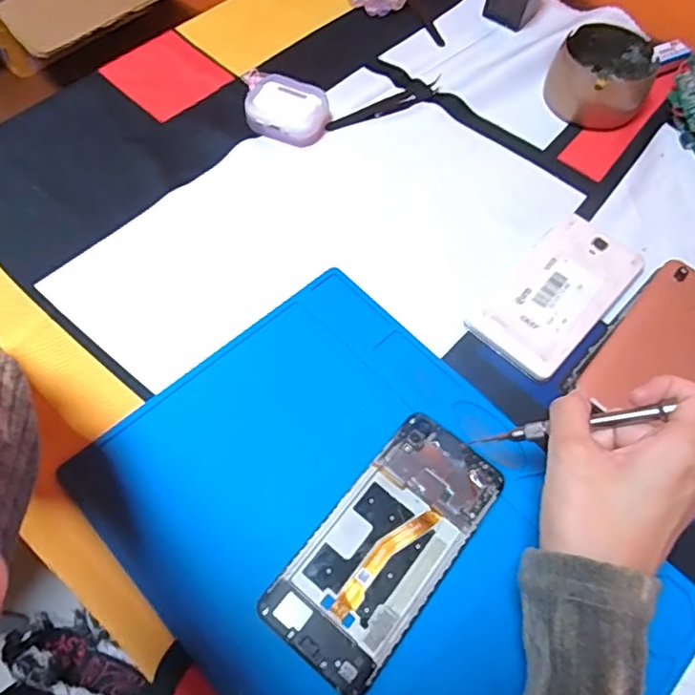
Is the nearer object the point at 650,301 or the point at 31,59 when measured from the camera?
the point at 650,301

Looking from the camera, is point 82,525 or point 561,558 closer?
point 561,558

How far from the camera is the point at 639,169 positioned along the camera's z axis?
19.19 inches

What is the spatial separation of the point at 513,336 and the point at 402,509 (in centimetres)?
14.4

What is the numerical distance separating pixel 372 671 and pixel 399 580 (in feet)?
0.154

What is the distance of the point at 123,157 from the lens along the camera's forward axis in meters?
0.466

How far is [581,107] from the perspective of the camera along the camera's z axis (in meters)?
0.504

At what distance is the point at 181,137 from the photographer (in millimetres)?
482

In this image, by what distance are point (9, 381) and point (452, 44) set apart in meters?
0.521

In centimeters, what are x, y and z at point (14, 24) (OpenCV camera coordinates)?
(-52.7, -51.1, 89.3)

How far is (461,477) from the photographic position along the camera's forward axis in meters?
0.341

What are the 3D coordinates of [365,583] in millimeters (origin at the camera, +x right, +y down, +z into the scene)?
(10, 132, 315)

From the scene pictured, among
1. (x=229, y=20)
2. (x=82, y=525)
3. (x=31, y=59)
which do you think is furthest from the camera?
(x=31, y=59)

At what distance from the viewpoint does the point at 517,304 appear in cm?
40.3

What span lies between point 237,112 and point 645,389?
0.391 metres

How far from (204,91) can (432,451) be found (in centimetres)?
37.9

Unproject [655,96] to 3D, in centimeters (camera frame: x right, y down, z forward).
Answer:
(28.8, -23.5, 52.9)

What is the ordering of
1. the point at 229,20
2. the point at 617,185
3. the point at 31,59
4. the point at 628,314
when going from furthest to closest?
the point at 31,59
the point at 229,20
the point at 617,185
the point at 628,314

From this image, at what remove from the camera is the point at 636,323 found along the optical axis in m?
0.405

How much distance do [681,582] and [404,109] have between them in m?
0.417

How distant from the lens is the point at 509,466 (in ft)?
1.162

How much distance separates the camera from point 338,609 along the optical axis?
0.307 meters
